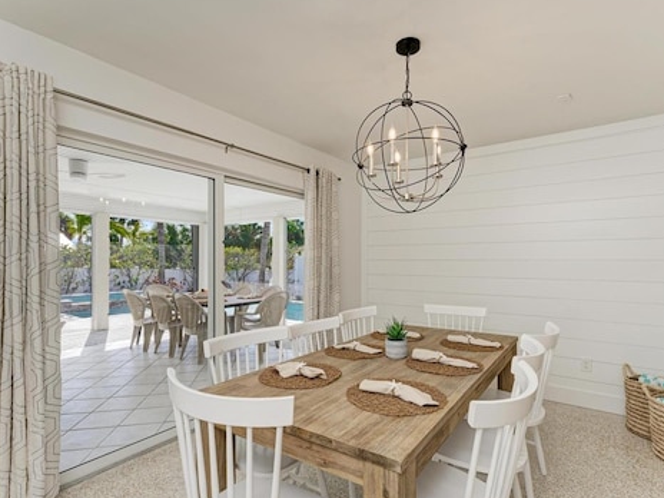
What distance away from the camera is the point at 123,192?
107 inches

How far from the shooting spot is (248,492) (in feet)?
3.32

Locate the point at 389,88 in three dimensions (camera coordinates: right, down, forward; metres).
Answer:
(0.41, -1.12, 2.60)

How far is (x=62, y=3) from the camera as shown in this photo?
1860mm

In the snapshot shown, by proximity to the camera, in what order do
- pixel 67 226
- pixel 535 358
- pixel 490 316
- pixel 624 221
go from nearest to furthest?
pixel 535 358, pixel 67 226, pixel 624 221, pixel 490 316

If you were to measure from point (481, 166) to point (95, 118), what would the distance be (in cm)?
339

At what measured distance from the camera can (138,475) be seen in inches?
89.8

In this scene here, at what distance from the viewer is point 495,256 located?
374cm

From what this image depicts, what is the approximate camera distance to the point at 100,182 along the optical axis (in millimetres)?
2569

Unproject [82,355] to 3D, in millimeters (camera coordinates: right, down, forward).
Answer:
(-1724, 744, 2586)

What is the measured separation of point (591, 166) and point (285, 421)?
358 cm

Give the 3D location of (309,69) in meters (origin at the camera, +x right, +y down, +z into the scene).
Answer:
(-0.13, -1.13, 2.38)

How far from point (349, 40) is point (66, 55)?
162 cm

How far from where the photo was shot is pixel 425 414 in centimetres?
133

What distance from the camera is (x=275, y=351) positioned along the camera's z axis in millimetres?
3958

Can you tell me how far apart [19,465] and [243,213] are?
2267mm

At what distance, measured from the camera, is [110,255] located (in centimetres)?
262

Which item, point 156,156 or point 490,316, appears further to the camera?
point 490,316

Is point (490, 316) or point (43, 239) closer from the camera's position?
point (43, 239)

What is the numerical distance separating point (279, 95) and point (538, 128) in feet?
7.63

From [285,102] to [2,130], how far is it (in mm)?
1690

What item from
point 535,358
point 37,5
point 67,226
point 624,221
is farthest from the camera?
point 624,221
